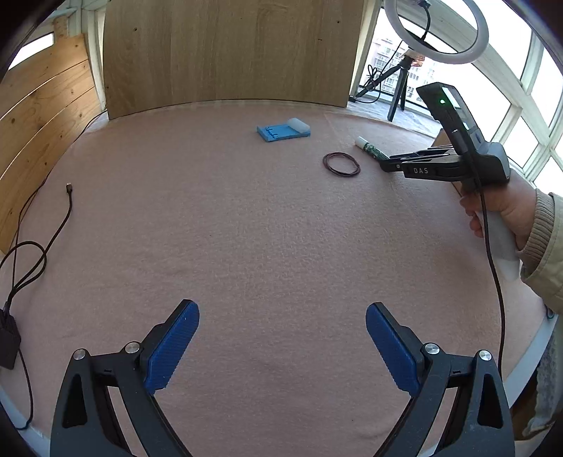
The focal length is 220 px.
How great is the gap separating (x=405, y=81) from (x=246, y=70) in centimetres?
38.5

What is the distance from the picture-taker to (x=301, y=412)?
115mm

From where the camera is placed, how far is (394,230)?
0.216 metres

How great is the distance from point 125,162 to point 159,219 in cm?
14.6

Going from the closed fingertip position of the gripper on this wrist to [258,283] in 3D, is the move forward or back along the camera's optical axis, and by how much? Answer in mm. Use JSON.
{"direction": "forward", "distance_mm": 38}

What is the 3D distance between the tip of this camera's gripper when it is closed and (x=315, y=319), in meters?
0.045

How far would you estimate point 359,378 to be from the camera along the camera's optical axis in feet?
0.431

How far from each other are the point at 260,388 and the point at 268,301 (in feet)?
0.220

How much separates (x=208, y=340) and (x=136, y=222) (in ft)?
0.459

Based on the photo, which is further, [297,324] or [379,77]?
[379,77]

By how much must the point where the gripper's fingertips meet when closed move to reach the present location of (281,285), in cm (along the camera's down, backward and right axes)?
(0.2, -3.9, -0.1)

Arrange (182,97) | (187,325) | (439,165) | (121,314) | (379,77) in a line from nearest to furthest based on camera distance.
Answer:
(187,325), (121,314), (439,165), (182,97), (379,77)

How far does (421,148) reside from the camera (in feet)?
1.167

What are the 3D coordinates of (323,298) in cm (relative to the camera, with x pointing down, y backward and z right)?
(4.8, -16.6, 3.2)

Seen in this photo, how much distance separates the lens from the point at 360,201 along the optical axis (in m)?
0.233

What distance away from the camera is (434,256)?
0.668 feet

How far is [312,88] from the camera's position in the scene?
1.223ft

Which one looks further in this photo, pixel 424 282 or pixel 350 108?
pixel 350 108

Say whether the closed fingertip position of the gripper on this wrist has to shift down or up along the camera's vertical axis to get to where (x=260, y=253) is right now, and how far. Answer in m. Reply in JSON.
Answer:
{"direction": "up", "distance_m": 0.023}

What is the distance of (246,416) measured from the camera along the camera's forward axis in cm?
11.0

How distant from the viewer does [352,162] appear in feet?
0.909

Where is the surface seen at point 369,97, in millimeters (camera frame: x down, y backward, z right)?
(-410, -491, 253)

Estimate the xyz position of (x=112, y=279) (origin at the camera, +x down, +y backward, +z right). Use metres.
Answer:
(0.037, -0.149, -0.155)

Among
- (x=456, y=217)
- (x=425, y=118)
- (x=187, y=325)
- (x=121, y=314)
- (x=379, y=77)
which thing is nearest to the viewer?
(x=187, y=325)

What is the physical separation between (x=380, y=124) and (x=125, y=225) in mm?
485

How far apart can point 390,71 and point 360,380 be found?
24.59 inches

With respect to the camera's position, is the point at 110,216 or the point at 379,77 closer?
the point at 110,216
